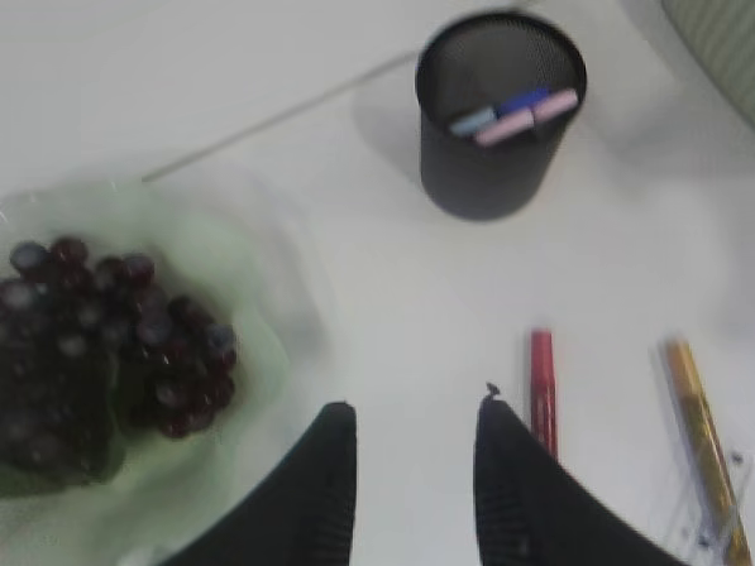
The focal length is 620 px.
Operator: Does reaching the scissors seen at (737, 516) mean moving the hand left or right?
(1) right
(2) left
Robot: 1
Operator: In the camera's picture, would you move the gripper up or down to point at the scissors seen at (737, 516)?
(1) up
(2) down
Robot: 2
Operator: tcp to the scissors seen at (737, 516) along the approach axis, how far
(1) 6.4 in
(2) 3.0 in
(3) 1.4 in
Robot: 1
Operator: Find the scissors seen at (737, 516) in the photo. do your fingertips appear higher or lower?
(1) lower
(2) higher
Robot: 2
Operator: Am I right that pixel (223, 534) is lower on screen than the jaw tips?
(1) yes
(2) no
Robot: 1
